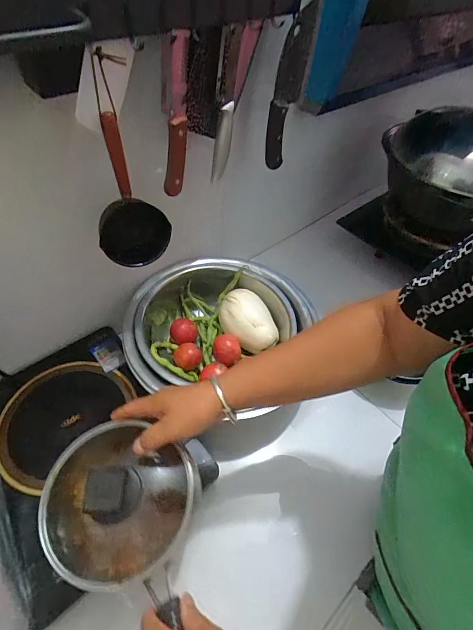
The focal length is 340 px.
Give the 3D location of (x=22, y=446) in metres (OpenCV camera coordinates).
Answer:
(-0.321, 0.198, 0.514)

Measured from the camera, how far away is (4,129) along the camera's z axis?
386 millimetres

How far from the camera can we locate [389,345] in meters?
0.350

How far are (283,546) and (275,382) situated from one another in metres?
0.309

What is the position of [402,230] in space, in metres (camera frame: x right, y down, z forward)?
(0.372, -0.190, 0.768)

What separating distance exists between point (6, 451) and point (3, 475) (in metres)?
0.034

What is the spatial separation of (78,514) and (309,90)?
2.364ft

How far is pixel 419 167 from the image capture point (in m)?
0.694

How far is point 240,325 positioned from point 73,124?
0.406 metres

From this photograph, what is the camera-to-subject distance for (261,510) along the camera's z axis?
54.0cm

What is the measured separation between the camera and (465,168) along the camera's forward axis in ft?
2.217

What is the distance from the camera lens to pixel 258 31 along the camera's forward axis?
434 millimetres

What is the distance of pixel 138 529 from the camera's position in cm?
43.2

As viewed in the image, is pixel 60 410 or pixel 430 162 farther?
pixel 430 162

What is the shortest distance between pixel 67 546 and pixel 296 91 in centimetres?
71.3

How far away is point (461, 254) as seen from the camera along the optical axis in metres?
0.274

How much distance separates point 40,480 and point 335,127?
2.790 feet

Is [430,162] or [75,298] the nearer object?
[75,298]

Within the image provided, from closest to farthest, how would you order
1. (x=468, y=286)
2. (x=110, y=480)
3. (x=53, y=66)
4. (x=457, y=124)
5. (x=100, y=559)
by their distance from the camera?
(x=468, y=286)
(x=53, y=66)
(x=100, y=559)
(x=110, y=480)
(x=457, y=124)

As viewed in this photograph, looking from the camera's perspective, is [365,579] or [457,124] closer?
[365,579]

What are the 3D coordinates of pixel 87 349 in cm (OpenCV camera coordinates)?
(-27.8, 6.5, 64.2)

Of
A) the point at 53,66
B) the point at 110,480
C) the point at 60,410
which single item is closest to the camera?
the point at 53,66

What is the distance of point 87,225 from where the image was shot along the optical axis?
52.8 centimetres
